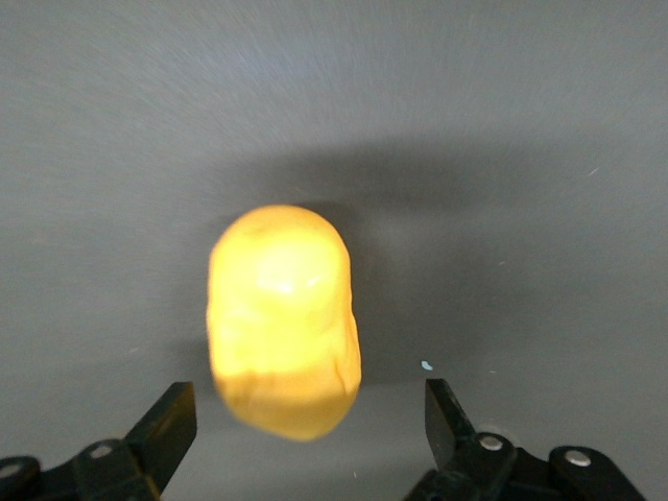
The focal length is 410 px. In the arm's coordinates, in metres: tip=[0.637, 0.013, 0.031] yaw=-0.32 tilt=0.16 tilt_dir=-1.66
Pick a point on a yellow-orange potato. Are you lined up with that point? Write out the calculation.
Yellow-orange potato: at (283, 320)
Spot straight below the gripper: (311, 407)
Offset right in the image ≈ -0.007 m
Offset up in the image ≈ 0.046 m
Image right, in the arm's axes = (cos(yaw), sin(yaw)) = (cos(-0.32), sin(-0.32)) = (0.949, -0.315)
Image up, in the arm's axes = (-sin(yaw), cos(yaw)) = (0.315, 0.949)
Move = offset right × image right + offset up × image up = -0.007 × (0.949, -0.315) + 0.046 × (0.315, 0.949) = (0.008, 0.046) m
Goal = tip + move = (0.637, 0.013) + (0.008, 0.046) = (0.645, 0.059) m
Distance to move = √(0.008² + 0.046²) = 0.047 m
Lined up (within 0.02 m)? 0.047 ≥ 0.02, so no
